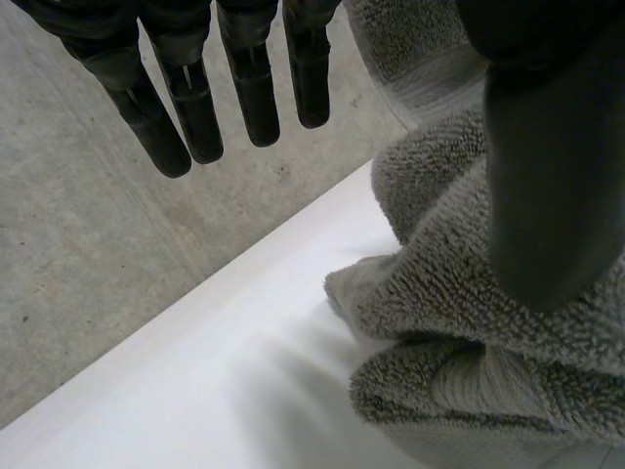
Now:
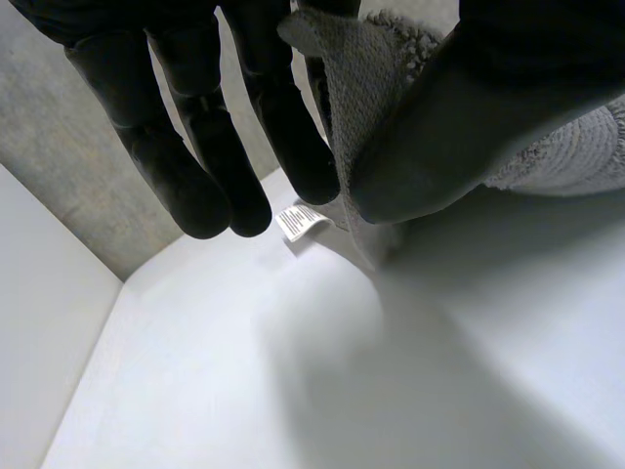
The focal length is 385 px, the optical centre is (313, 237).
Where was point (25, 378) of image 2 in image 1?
out of view
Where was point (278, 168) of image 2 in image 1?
[60, 388]
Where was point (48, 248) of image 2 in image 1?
out of view
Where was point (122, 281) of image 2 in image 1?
out of view
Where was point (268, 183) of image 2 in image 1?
[32, 418]
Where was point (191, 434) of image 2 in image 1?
out of view
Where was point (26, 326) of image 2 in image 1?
out of view
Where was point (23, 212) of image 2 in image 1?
out of view
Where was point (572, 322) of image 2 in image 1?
out of view
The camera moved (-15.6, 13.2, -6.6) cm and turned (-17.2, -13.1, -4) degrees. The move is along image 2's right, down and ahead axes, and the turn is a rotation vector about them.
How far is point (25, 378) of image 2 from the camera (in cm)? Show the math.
Same point in image 1: out of view, so can't triangulate
Estimated depth: about 36.7 cm
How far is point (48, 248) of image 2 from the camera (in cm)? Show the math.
Same point in image 1: out of view, so can't triangulate
Estimated depth: about 53.0 cm
